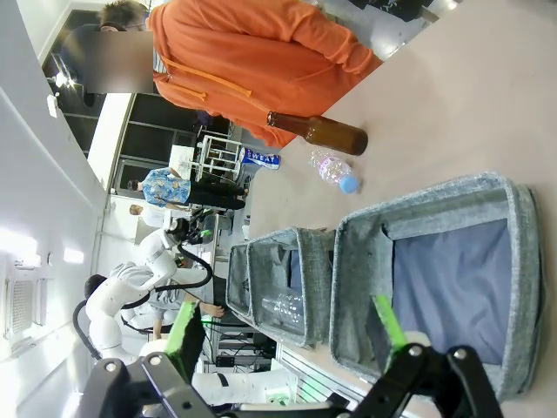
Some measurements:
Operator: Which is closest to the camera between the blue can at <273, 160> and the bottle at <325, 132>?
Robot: bottle
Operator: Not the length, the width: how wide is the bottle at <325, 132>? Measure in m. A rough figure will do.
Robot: 0.05
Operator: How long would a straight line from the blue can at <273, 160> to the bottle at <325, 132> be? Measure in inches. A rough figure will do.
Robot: 20
